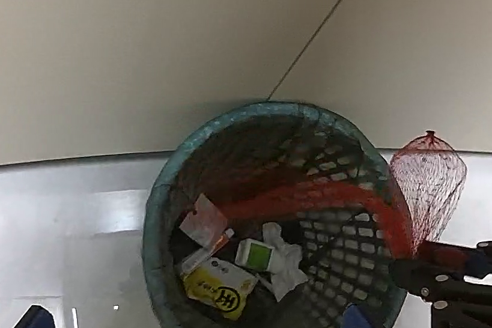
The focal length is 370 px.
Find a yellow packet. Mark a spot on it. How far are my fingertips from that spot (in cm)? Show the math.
Where the fingertips would meet: pixel (194, 308), depth ≈ 13.1 cm
Yellow packet: pixel (217, 284), depth ≈ 52.1 cm
Ahead = object depth - fingertip depth = 52.1 - 13.1 = 39.0 cm
Right of the fingertips ≈ 3.2 cm
Down from the fingertips ≈ 6.9 cm
Distance = √(ahead² + right² + down²) = √(39.0² + 3.2² + 6.9²) = 39.7 cm
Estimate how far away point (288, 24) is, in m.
0.228
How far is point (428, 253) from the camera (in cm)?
21.2
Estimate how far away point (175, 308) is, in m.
0.322
